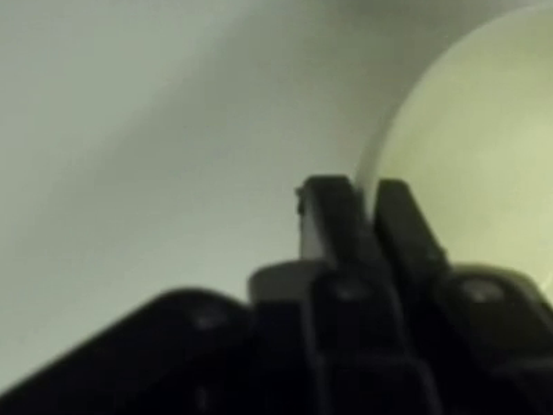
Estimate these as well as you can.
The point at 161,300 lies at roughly 12.4 centimeters from the camera.
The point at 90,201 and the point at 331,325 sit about 12.0 centimeters from each other.
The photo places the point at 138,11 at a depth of 22.0 centimeters.
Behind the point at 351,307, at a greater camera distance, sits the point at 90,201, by 10.5 centimeters.
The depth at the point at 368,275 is 13.6 centimeters.
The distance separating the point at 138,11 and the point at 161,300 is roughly 11.2 centimeters.
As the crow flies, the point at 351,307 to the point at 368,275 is 1.0 centimeters.
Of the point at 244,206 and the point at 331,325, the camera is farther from the point at 244,206.
